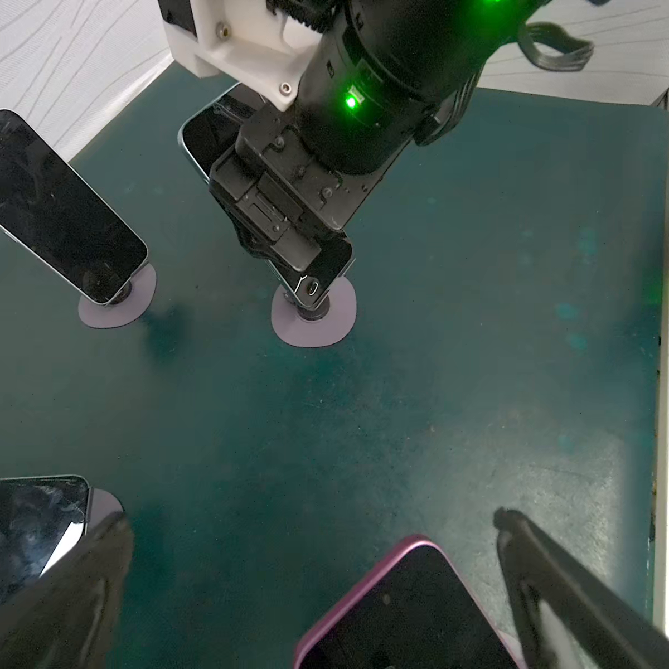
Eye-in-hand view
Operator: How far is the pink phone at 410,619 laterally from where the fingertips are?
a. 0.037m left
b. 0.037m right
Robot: b.
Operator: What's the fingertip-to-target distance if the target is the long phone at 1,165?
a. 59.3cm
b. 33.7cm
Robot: b.
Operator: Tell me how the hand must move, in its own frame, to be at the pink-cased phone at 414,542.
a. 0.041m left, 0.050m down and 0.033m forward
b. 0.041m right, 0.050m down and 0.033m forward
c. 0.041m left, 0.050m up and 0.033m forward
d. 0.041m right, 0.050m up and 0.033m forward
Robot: b.
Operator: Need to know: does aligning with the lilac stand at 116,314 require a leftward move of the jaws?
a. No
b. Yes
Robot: b.
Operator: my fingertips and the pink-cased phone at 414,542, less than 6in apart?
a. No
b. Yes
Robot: b.
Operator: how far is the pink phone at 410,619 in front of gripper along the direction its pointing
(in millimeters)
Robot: 17mm
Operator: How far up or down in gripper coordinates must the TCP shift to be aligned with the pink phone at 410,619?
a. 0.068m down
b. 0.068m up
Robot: a.
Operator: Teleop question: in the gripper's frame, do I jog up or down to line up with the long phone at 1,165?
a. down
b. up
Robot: b.
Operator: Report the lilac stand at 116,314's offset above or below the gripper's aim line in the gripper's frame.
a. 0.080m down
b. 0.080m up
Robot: a.
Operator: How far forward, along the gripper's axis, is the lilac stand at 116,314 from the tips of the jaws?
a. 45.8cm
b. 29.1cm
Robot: b.
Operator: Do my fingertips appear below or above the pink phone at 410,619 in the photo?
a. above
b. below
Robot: a.
